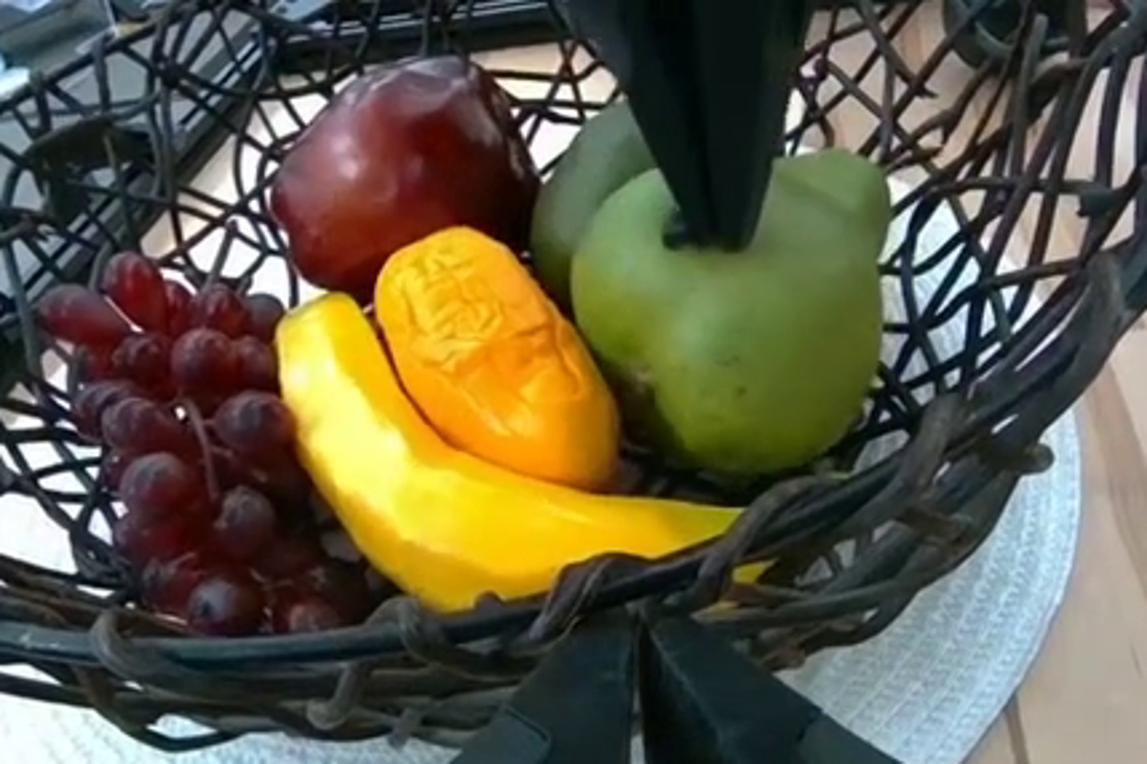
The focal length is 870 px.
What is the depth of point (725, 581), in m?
0.127
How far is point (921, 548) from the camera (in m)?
0.137
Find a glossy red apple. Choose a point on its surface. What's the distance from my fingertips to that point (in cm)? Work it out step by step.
Where the fingertips would meet: at (636, 637), depth ≈ 11.0 cm
Glossy red apple: at (407, 166), depth ≈ 26.3 cm
Forward = object depth - fingertip depth = 26.3 - 11.0 = 15.3 cm
Right of the fingertips ≈ -5.5 cm
Down from the fingertips ≈ -11.6 cm
Distance = √(forward² + right² + down²) = √(15.3² + (-5.5)² + (-11.6)²) = 20.0 cm
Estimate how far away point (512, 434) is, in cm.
20.3
